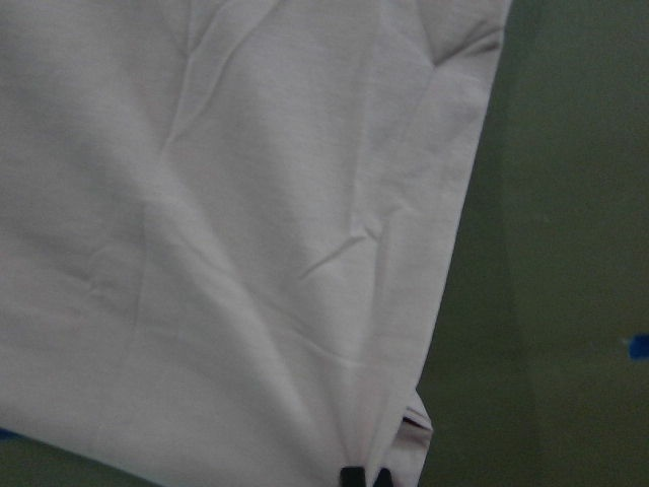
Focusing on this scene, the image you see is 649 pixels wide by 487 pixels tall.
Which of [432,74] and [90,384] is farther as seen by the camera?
[90,384]

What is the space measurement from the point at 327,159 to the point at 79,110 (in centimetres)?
9.4

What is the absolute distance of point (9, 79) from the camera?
17.4 cm

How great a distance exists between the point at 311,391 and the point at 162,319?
0.066 meters

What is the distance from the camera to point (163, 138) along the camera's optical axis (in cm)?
17.8

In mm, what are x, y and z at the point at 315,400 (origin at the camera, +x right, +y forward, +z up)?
(-4, 170, -57)

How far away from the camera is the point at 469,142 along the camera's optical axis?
0.172m

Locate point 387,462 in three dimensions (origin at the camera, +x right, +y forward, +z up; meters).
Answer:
(0.019, 0.146, -0.069)

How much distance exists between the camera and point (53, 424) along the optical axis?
0.191 m

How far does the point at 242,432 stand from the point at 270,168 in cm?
10.3

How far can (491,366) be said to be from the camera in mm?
185

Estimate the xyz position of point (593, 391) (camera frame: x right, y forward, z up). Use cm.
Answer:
(10.6, 18.5, -5.9)

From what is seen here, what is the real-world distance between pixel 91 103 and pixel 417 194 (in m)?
0.126

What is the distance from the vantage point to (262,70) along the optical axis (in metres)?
0.172

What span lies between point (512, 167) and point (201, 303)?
0.128m

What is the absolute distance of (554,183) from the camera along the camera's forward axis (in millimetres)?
173

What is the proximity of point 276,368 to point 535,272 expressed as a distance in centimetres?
10.5

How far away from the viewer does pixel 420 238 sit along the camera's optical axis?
0.174 metres

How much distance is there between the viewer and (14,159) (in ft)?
0.586
